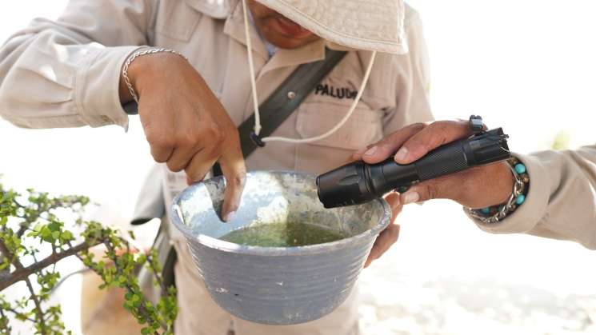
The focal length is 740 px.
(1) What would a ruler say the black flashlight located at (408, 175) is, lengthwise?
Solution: 6.1 inches
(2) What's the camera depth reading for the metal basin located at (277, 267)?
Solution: 20.8 inches
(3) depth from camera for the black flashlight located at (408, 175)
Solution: 23.1 inches
